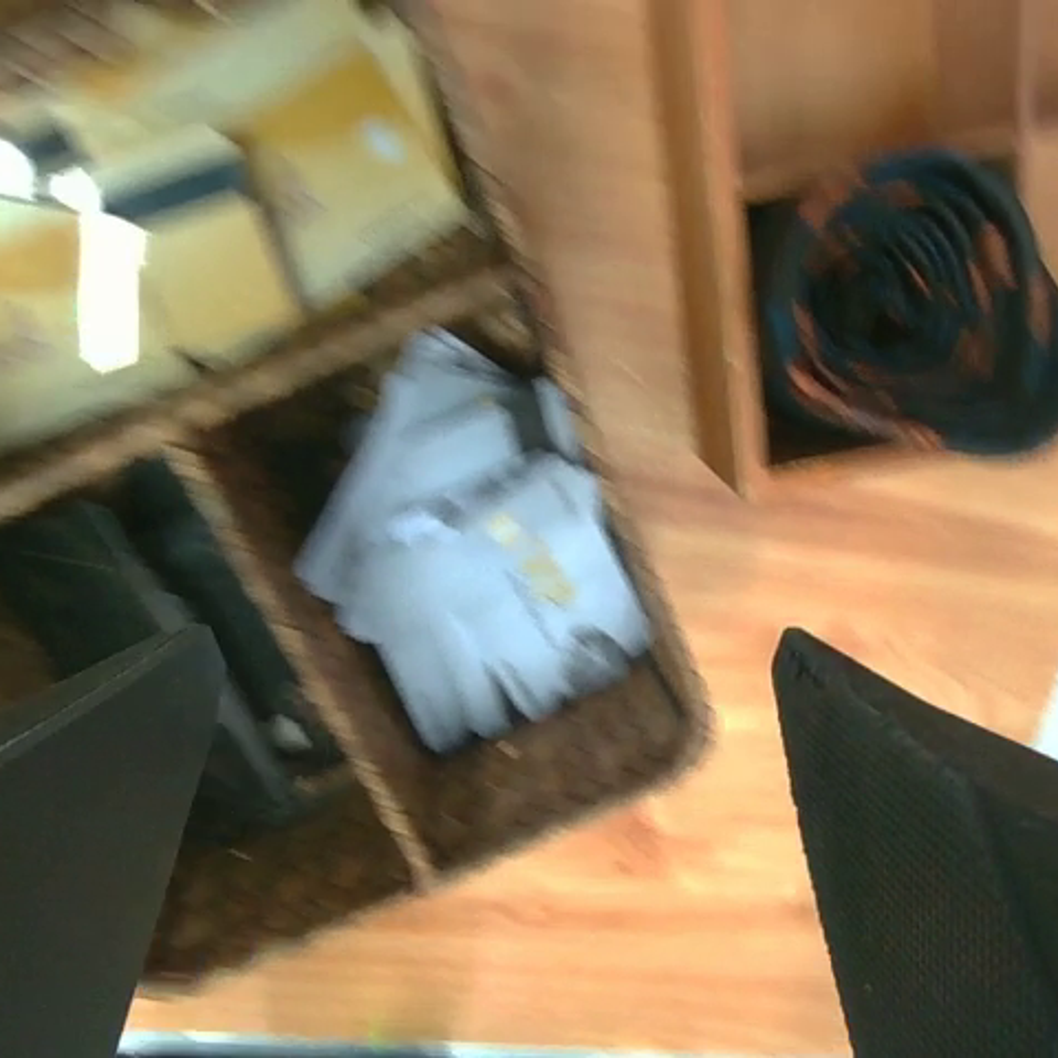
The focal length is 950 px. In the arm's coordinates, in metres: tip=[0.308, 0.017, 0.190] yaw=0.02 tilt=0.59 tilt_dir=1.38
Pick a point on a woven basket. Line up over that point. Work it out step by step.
Woven basket: pixel (424, 814)
Going straight down, the gripper lands at: (438, 450)
Gap right in the picture ≈ -0.008 m
Gap up in the picture ≈ -0.111 m
Picture right, in the arm's axes = (cos(yaw), sin(yaw)) = (cos(0.02), sin(0.02)) = (1.000, 0.020)
Picture up, in the arm's axes = (-sin(yaw), cos(yaw)) = (-0.020, 1.000)
Move = gap right · picture right + gap up · picture up = -0.008 · (1.000, 0.020) + (-0.111) · (-0.020, 1.000) = (-0.006, -0.111) m
New position = tip + move = (0.308, 0.017) + (-0.006, -0.111) = (0.302, -0.094) m
Length of the move = √((-0.006)² + (-0.111)²) = 0.111 m
Lined up before the move (within 0.02 m)? 0.111 ≥ 0.02, so no
